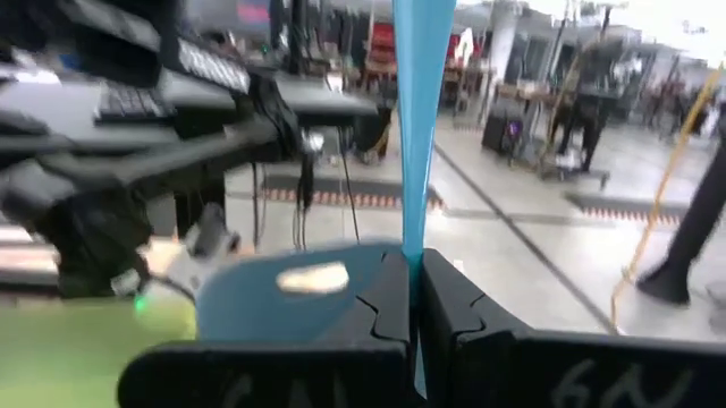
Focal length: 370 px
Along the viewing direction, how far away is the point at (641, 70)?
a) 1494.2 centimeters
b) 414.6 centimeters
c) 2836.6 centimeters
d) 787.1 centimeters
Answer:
b) 414.6 centimeters
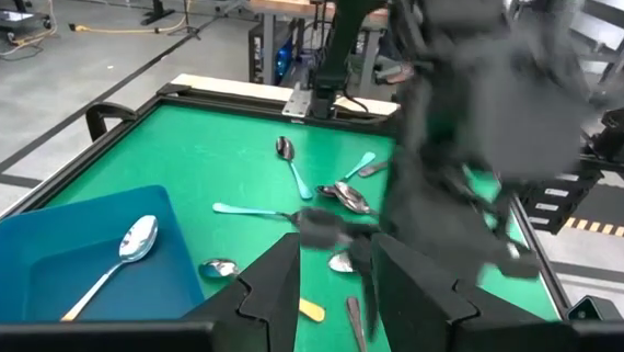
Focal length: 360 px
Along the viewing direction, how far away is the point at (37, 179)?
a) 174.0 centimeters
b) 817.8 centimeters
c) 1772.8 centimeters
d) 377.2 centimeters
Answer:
a) 174.0 centimeters
